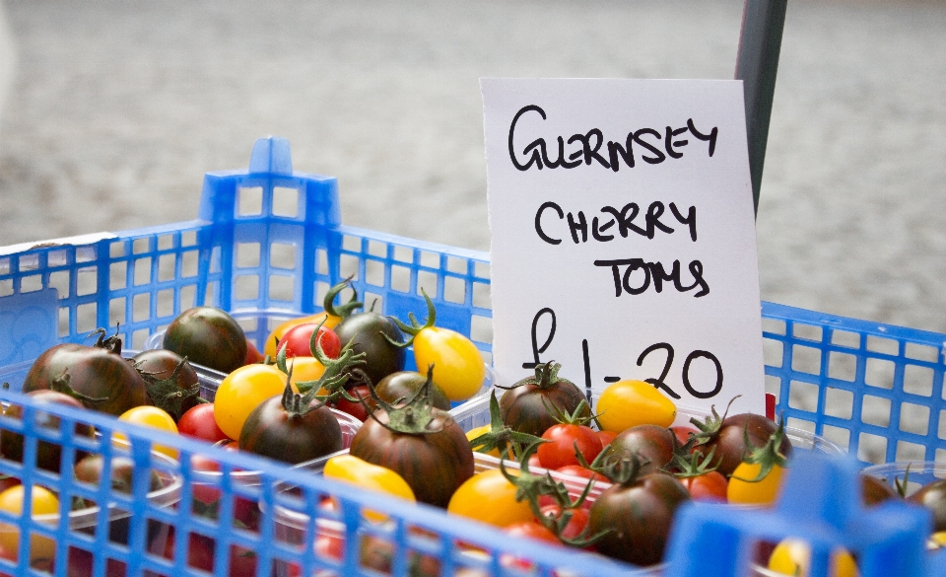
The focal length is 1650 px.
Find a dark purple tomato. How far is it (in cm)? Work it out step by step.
Location: (89, 378)
Edge pixels: (33, 364), (147, 392)
Span in pixels = √((147 − 33)² + (392 − 364)²) = 117 px
Physical span ≈ 4.2 cm
Distance from the camera = focal length × physical span / span in pixels = 1650 × 4.2 / 117 = 59.2 cm
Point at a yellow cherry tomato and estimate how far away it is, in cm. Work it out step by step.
Location: (801, 560)
Edge pixels: (770, 556), (856, 566)
Span in pixels = √((856 − 770)² + (566 − 556)²) = 87 px
Physical span ≈ 2.5 cm
Distance from the camera = focal length × physical span / span in pixels = 1650 × 2.5 / 87 = 47.4 cm
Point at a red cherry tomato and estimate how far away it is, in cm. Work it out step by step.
Location: (568, 445)
Edge pixels: (536, 452), (599, 439)
Span in pixels = √((599 − 536)² + (452 − 439)²) = 64 px
Physical span ≈ 2.3 cm
Distance from the camera = focal length × physical span / span in pixels = 1650 × 2.3 / 64 = 59.3 cm
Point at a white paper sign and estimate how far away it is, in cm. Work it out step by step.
Location: (626, 236)
Edge pixels: (564, 79), (700, 407)
Span in pixels = √((700 − 564)² + (407 − 79)²) = 355 px
Physical span ≈ 14.8 cm
Distance from the camera = focal length × physical span / span in pixels = 1650 × 14.8 / 355 = 68.8 cm
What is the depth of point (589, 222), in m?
0.689
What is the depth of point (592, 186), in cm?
68.8
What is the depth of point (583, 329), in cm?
69.5
